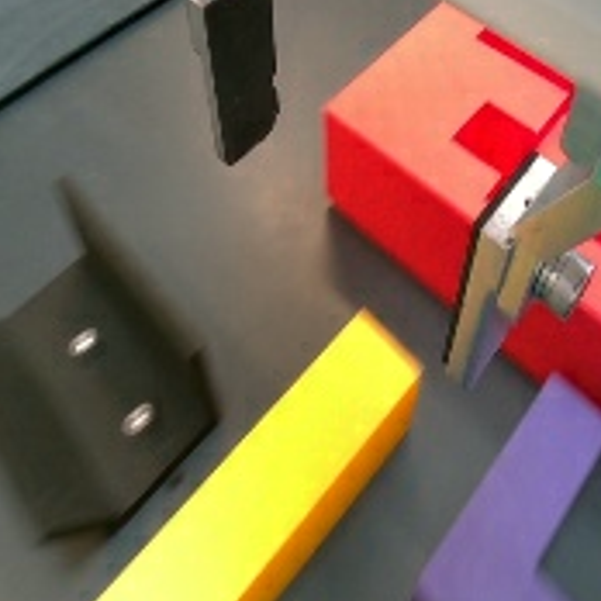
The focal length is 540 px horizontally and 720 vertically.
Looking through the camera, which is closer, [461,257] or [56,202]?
[461,257]

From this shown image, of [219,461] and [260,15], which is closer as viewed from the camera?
[260,15]

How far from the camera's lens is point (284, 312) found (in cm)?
30.2

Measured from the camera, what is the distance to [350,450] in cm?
21.9

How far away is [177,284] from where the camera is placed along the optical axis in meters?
0.315

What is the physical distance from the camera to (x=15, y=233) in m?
0.342

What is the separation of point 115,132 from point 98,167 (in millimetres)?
27

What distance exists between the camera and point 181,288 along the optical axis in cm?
31.4

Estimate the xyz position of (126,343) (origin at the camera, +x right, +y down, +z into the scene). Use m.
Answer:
(-0.093, 0.018, 0.289)

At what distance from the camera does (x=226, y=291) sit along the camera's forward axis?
0.311 m

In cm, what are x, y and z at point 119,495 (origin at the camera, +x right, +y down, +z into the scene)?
(-8.4, 6.8, 24.8)

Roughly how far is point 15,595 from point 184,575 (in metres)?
0.093

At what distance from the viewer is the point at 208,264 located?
1.055ft

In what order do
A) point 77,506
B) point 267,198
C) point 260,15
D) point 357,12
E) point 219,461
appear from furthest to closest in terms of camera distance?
point 357,12, point 267,198, point 219,461, point 77,506, point 260,15

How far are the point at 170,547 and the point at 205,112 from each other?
25.4 cm

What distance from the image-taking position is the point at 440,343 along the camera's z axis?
28.6 cm

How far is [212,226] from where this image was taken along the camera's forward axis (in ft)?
1.104

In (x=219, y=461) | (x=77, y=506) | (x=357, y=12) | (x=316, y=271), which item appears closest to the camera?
(x=77, y=506)

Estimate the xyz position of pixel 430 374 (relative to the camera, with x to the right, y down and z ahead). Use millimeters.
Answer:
(67, 29, 277)

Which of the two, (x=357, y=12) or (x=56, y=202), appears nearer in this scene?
(x=56, y=202)

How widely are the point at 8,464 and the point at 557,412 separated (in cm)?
23.4

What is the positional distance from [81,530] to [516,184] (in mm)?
199

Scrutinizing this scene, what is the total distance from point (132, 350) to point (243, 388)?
2.40 inches
